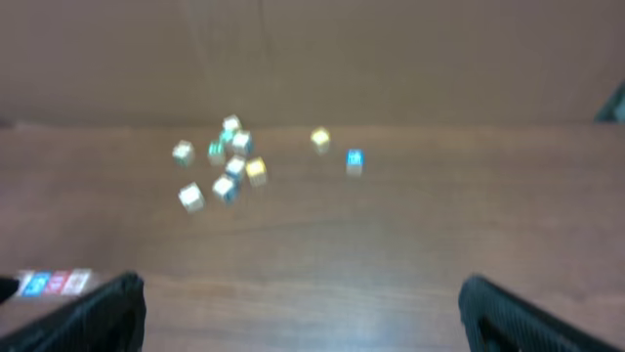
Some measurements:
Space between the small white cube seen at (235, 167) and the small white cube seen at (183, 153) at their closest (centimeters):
8.6
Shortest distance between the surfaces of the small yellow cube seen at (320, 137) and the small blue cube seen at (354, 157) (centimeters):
4.4
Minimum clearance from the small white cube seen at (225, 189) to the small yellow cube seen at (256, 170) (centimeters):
2.7
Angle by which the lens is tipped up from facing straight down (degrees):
42
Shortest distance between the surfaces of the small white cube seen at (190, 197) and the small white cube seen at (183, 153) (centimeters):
6.1
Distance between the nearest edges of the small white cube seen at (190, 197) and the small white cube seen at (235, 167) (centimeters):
5.9
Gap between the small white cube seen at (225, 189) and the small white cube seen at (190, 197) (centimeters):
2.1
